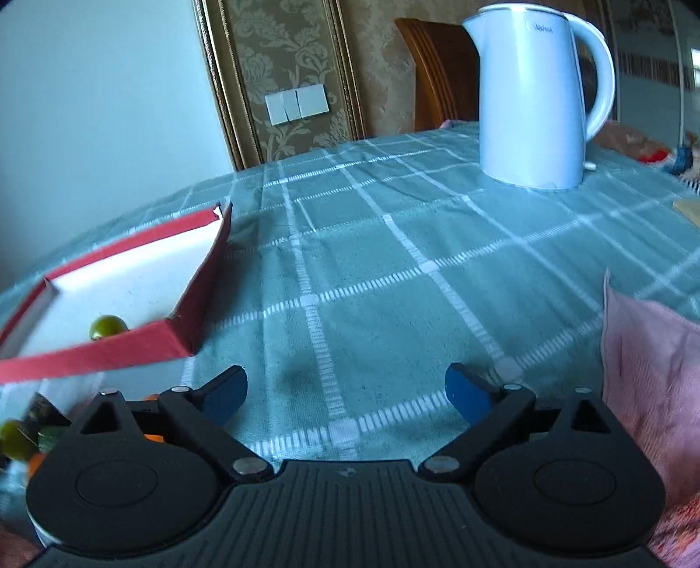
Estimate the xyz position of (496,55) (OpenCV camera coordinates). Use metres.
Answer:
(0.172, -0.272, 0.272)

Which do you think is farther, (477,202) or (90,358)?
(477,202)

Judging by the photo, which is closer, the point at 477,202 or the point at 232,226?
the point at 477,202

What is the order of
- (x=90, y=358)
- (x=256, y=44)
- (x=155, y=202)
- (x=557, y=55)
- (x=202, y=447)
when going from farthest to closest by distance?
(x=256, y=44) > (x=155, y=202) > (x=557, y=55) > (x=90, y=358) > (x=202, y=447)

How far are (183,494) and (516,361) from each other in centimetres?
16.3

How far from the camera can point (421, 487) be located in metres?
0.050

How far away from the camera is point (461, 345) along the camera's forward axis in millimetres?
172

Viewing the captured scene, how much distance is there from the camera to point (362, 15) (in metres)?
0.759

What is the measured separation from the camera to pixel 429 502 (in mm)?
46

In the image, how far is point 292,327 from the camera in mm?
207

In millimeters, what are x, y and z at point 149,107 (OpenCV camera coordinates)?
(-524, -491, 650)

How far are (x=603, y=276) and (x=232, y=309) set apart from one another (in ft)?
0.927

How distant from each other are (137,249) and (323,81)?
72.7cm

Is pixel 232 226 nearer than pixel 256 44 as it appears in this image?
Yes

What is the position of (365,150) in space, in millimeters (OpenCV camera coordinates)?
(32, -252, 544)

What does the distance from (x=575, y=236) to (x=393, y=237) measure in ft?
0.553

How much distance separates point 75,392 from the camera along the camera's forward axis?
18.3 cm

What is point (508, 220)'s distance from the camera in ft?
0.897

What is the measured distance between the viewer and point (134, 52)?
543 mm

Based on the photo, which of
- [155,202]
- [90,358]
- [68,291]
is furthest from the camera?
[155,202]

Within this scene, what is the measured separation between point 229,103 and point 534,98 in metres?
0.706

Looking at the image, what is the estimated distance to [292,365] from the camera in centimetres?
18.2

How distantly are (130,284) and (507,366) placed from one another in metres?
0.350
